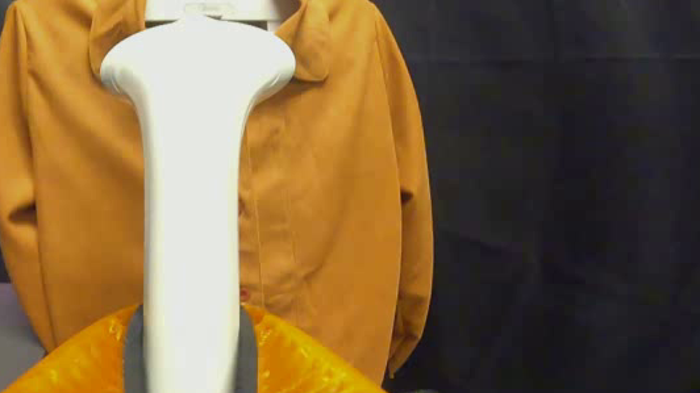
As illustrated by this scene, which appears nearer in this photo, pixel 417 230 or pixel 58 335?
pixel 58 335

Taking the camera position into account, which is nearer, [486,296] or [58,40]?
[58,40]

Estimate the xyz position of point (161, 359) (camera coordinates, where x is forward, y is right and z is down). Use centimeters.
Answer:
(10.2, -4.6, 5.3)

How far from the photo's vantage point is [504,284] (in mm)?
787

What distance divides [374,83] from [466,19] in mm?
507

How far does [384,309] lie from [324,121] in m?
0.254

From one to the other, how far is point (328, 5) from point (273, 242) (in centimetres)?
28.2

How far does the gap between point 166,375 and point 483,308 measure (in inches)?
32.48

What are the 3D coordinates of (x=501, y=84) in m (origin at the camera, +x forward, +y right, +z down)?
(0.771, 0.305, -0.220)

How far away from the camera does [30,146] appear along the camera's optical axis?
292mm

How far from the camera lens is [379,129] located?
45.3 cm

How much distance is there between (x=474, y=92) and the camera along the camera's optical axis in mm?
834

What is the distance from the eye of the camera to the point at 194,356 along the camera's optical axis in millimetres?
105

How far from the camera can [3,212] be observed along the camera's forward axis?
0.919ft

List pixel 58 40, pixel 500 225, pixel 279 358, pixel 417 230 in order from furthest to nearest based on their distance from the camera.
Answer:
pixel 500 225, pixel 417 230, pixel 58 40, pixel 279 358

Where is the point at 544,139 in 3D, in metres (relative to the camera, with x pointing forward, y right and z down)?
(0.707, 0.352, -0.091)

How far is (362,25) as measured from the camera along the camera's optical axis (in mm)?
439

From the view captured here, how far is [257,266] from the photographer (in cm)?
39.2

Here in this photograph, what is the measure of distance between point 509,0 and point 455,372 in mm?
849

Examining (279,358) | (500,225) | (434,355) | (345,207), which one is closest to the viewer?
(279,358)

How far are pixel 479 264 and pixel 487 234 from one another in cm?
7.1

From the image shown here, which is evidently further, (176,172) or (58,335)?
(58,335)

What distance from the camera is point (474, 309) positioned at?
0.847m
